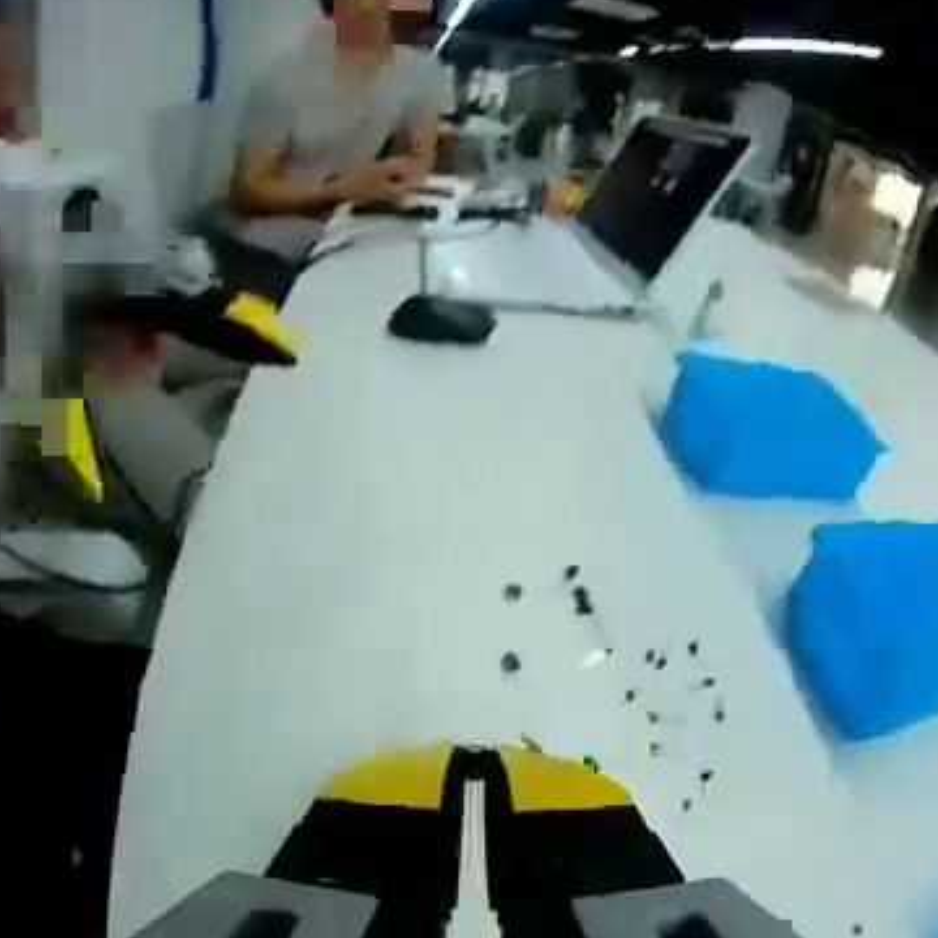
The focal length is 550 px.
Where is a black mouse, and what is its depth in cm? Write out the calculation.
Pixel: (426, 319)
Edges: (390, 314), (494, 325)
Span in pixels = sqrt((494 - 390)**2 + (325 - 314)**2) = 105 px
Physical span ~ 9.6 cm
Depth = focal length * physical span / span in pixels = 550 * 9.6 / 105 = 50.3 cm
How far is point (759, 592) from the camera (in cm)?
29.2
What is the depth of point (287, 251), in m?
1.011
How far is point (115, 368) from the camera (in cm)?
26.0
